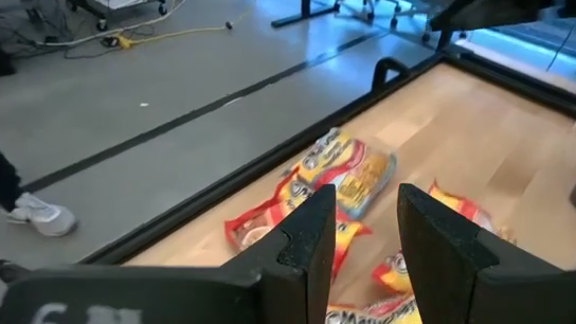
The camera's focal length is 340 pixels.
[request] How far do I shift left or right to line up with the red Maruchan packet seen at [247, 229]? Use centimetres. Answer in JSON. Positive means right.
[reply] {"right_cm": -11.0}
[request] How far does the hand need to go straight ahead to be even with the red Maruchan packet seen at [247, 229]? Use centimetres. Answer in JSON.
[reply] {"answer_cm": 23.4}
